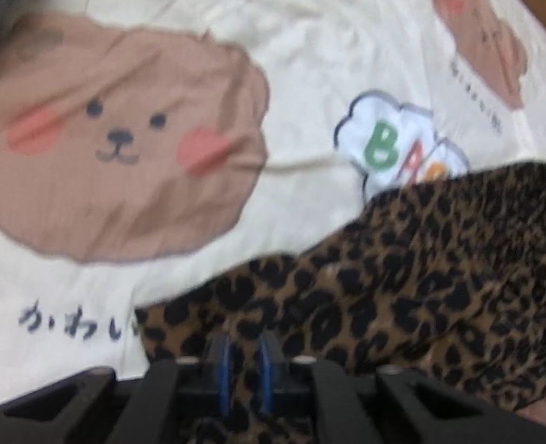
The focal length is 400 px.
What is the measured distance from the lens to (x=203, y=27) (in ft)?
0.883

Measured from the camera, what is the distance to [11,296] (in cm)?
20.1

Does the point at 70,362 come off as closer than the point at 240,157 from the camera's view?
Yes

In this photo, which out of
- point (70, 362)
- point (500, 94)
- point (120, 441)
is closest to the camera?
point (120, 441)

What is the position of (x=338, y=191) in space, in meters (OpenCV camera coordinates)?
(0.048, -0.023, 0.293)

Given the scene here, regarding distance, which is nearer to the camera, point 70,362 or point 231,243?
point 70,362

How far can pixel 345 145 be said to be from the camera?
30.2 cm

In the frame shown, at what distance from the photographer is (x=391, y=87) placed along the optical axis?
32.8 centimetres

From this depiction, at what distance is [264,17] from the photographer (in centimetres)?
29.3

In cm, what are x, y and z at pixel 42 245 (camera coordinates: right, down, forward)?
(-13.8, 1.3, 21.3)

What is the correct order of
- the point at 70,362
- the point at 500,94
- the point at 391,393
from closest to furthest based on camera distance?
the point at 391,393 < the point at 70,362 < the point at 500,94

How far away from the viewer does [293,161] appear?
0.931 ft

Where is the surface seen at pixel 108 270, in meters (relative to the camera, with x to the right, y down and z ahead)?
(-0.099, 0.029, 0.228)

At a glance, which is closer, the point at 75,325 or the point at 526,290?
the point at 75,325

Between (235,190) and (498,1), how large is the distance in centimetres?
49.9

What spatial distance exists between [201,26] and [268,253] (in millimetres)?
172

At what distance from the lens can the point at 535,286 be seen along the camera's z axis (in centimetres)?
33.5

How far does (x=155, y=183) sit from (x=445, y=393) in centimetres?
20.9

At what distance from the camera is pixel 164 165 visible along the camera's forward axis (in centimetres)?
24.7

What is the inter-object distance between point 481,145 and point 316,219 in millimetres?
216

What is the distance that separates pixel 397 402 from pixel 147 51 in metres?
0.259

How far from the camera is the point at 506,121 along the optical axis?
1.290ft

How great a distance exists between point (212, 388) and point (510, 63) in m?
0.523
